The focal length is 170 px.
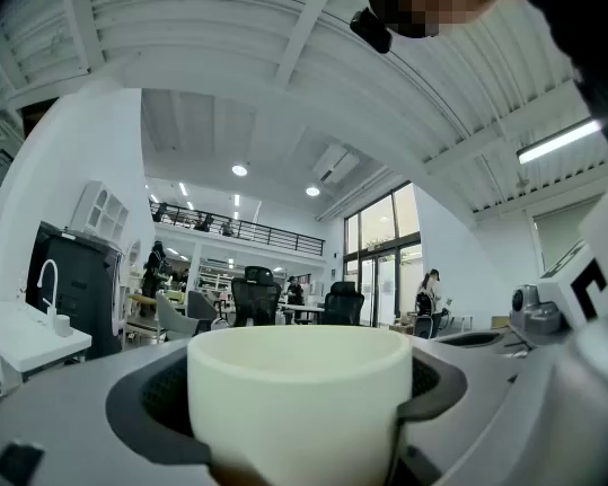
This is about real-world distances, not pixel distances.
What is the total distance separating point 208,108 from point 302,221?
548.1 cm

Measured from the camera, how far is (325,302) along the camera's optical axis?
200.7 centimetres

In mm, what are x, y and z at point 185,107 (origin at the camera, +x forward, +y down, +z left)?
(3833, -4278, 3604)

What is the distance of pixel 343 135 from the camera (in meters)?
1.427

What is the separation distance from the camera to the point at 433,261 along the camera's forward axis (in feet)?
10.223

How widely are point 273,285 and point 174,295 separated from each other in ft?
18.108

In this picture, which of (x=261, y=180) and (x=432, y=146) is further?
(x=261, y=180)

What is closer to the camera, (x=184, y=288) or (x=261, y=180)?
(x=184, y=288)

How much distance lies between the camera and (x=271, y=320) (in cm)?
149.6

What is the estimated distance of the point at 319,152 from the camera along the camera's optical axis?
5.316 m

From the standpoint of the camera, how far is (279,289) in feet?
4.864

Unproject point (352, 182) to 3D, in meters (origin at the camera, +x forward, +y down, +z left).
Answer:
(5.825, -2.181, -1.732)

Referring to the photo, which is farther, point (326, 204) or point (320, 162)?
point (326, 204)

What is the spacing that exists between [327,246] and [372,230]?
2.273 metres

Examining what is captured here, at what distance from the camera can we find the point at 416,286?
3711 millimetres

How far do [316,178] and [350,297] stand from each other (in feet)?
17.878

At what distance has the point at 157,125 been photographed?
4.167 metres

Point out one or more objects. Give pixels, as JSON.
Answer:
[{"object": "cup", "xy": [300, 413]}]
